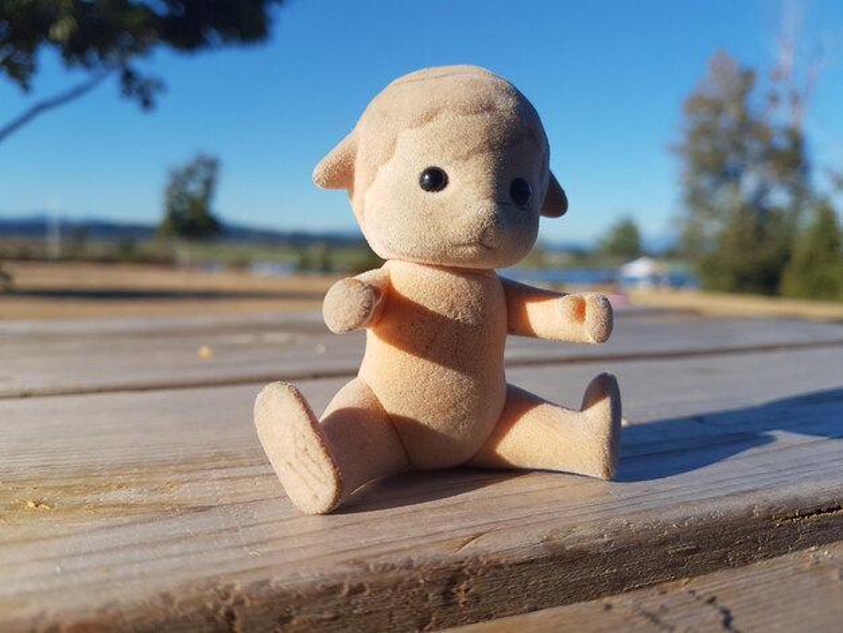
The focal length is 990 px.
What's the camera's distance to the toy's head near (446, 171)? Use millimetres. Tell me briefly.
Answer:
Looks like 144 mm.
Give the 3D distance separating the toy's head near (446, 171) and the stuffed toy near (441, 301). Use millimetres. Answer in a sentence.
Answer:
I'd say 19 mm.
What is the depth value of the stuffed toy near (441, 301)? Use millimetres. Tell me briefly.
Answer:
Roughly 148 mm from the viewpoint.
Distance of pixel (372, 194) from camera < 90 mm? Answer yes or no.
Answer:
no
